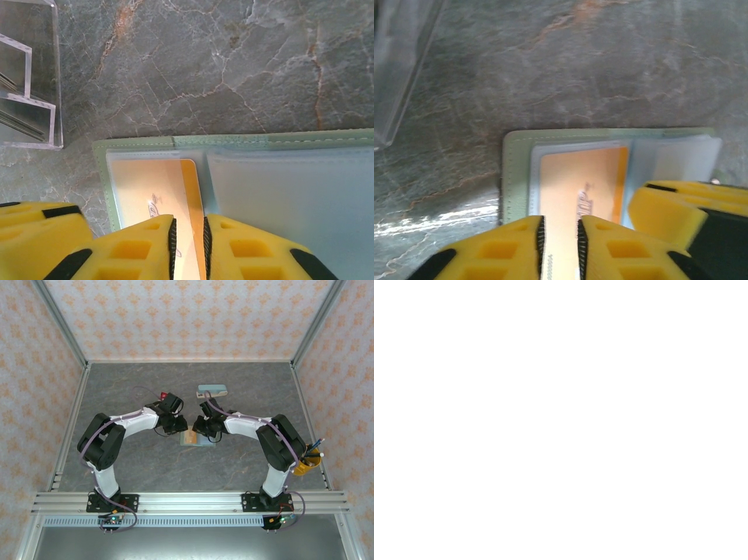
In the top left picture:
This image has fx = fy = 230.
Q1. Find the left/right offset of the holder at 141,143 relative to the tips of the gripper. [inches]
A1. 1.0 inches left.

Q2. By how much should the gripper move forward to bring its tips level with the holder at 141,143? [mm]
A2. 40 millimetres.

